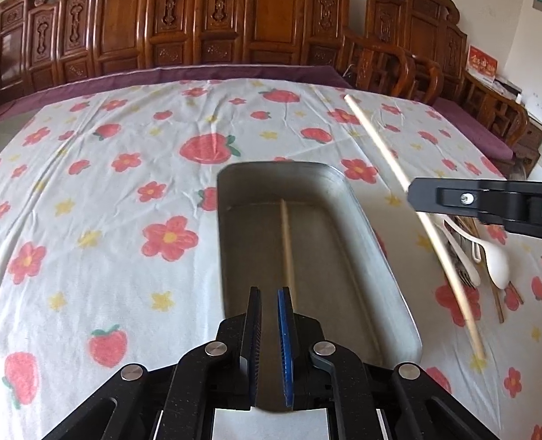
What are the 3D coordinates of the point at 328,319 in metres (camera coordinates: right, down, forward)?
(0.047, 0.081, 0.209)

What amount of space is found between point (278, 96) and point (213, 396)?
1.796 feet

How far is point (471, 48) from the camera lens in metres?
1.071

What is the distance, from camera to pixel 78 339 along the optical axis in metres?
0.165

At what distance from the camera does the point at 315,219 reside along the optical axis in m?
0.283

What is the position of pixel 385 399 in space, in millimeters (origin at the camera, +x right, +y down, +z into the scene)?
(33, 51, 60)

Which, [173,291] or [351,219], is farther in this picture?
[351,219]

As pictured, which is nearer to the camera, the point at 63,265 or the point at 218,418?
the point at 218,418

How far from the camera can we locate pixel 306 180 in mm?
274

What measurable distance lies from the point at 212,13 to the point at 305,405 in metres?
1.308

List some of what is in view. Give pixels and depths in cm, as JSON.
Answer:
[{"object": "metal tray", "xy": [377, 254], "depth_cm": 19.9}]

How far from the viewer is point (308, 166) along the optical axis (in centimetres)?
26.3

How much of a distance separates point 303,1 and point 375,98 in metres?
0.762

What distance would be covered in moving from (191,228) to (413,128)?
1.656 feet

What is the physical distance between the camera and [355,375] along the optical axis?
0.211 feet

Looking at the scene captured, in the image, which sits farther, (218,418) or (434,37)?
(434,37)

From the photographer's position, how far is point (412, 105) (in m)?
0.638

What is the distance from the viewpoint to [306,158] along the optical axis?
14.35 inches
